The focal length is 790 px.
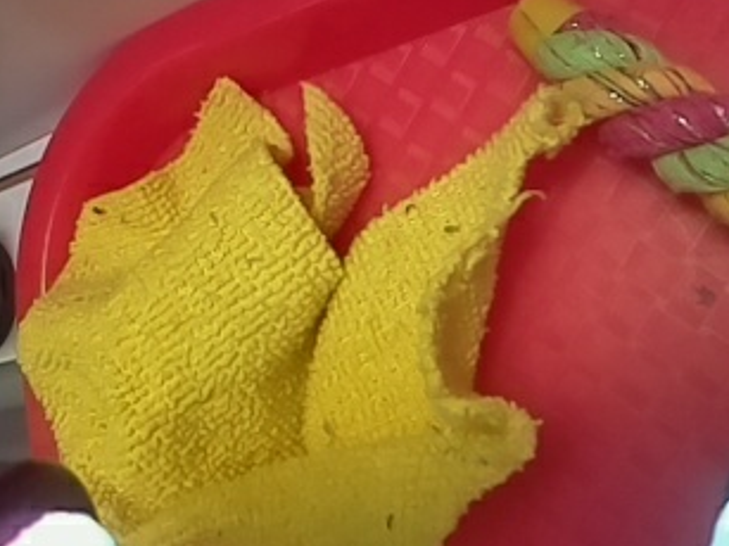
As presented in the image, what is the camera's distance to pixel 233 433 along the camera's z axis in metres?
0.133

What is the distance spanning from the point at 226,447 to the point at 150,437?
0.042ft

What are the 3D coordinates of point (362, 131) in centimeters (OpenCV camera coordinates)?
(-0.1, -2.8, 15.3)

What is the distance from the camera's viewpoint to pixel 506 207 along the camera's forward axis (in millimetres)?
123

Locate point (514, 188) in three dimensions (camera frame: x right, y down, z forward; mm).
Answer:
(24, -13, 124)

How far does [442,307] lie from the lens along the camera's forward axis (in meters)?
0.119

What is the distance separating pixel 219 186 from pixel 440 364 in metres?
0.052

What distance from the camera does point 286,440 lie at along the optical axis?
13.5cm

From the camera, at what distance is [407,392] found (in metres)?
0.117

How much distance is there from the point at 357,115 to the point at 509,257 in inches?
1.68

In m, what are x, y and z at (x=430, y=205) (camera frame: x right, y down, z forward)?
(0.011, -0.011, 0.129)

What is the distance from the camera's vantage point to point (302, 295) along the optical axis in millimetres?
130

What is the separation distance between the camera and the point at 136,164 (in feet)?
0.582

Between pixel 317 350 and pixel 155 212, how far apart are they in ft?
0.167

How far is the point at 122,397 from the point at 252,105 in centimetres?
6.1

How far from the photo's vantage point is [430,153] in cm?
14.5

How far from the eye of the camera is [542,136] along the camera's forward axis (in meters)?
0.125
